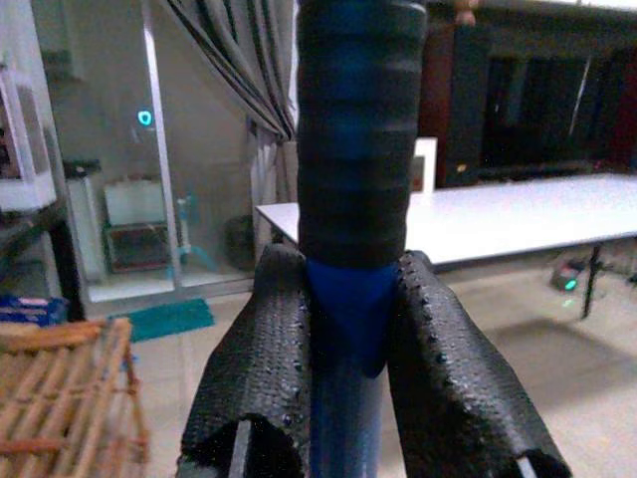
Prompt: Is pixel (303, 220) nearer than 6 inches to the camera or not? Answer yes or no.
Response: Yes

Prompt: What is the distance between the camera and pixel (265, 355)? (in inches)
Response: 2.4 inches

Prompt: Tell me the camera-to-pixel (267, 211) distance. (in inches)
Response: 46.7 inches

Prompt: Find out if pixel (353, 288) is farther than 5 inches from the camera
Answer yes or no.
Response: No

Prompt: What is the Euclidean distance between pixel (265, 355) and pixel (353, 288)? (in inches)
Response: 0.8 inches

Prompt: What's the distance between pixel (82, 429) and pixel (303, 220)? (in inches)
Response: 30.7 inches

